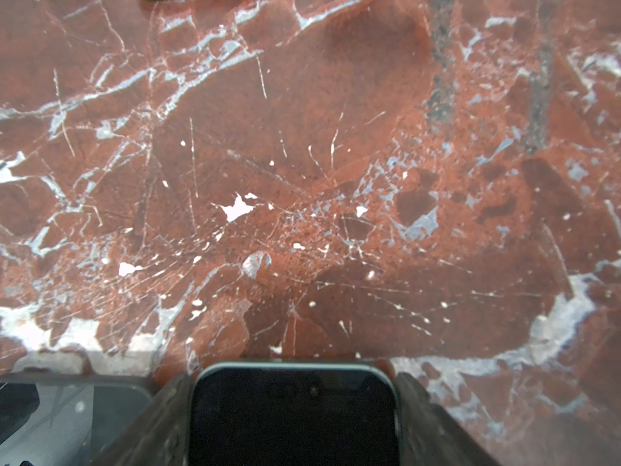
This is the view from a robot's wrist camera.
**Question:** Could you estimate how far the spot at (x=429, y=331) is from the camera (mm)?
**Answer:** It's 105 mm away.

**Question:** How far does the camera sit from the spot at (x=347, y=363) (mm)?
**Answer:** I'd estimate 99 mm.

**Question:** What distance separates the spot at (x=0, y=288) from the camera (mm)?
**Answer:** Somewhere near 97 mm.

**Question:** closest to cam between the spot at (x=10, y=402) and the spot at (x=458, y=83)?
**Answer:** The spot at (x=10, y=402) sits closer.

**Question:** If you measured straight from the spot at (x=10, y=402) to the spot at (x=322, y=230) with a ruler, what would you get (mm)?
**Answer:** ~128 mm

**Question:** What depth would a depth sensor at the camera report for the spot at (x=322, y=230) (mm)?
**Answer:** It's roughly 110 mm from the lens.

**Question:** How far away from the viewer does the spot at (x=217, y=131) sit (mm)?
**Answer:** It's about 115 mm away.

